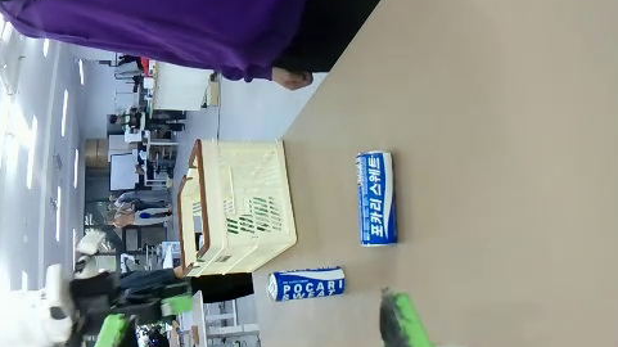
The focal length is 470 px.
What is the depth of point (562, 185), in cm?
34.5
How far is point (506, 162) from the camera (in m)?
0.410
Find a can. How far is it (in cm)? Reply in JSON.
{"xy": [374, 166], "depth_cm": 58.8}
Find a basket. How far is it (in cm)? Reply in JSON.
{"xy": [234, 192], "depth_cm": 83.2}
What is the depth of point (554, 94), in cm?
34.9
